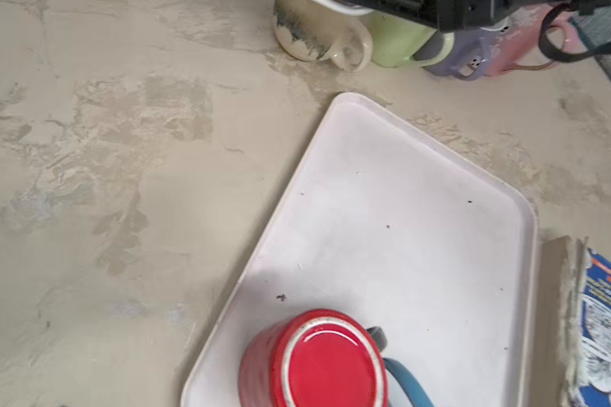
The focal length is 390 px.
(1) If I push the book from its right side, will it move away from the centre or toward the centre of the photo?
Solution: toward the centre
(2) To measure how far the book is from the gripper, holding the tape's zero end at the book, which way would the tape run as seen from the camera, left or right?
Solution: left
